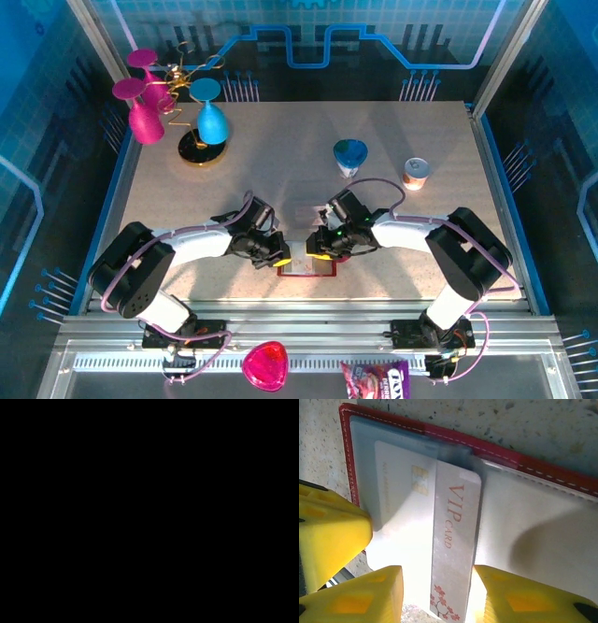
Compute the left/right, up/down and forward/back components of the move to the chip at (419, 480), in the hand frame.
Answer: Left 0.3 inches, up 1.1 inches, forward 0.9 inches
